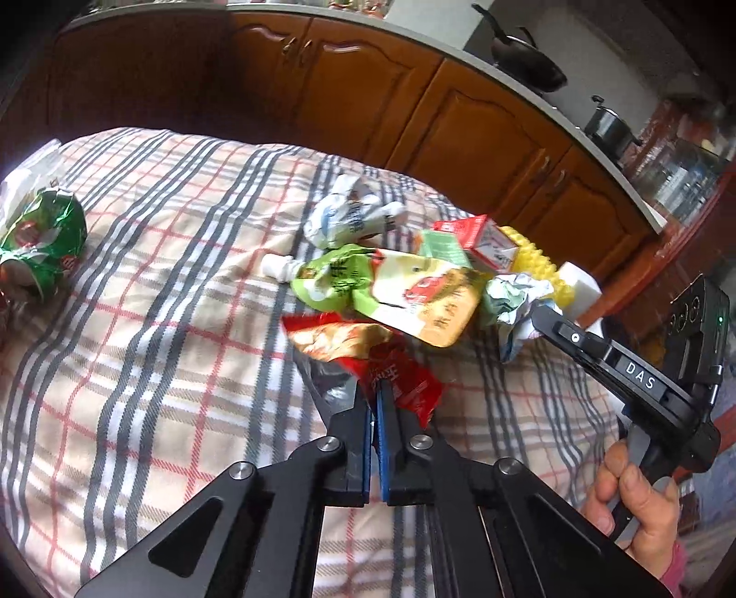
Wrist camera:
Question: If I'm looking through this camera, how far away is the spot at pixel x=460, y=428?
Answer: 7.0 in

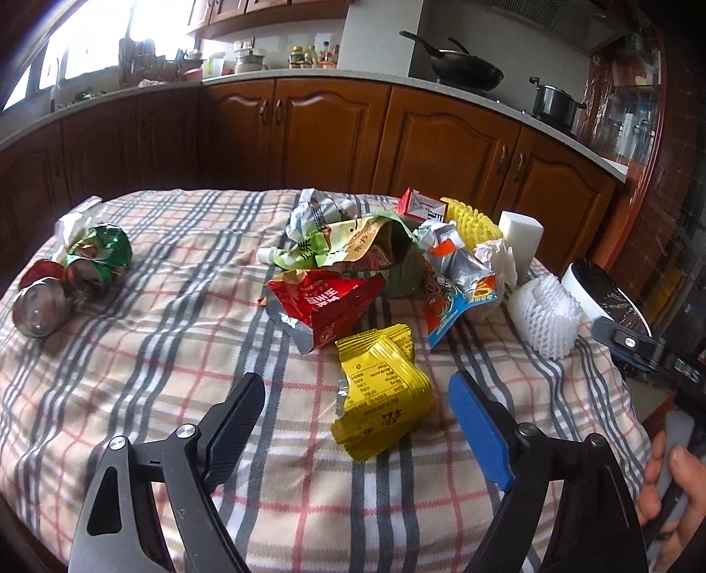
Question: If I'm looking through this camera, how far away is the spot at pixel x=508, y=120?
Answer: 25.6 in

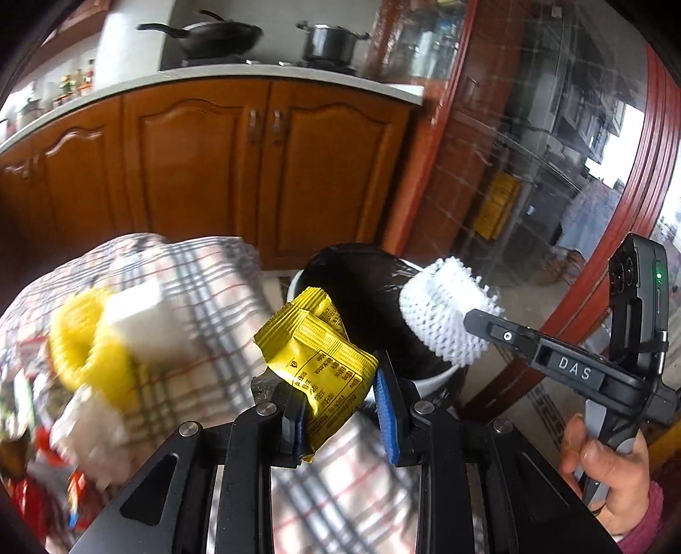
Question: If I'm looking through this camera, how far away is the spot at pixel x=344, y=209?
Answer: 35.8 in

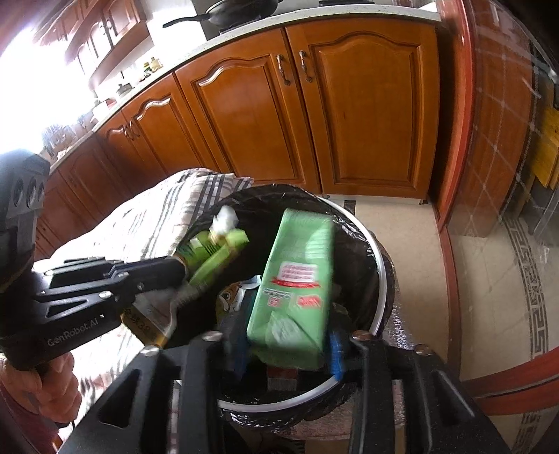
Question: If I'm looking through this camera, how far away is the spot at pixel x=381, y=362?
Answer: 2.4 in

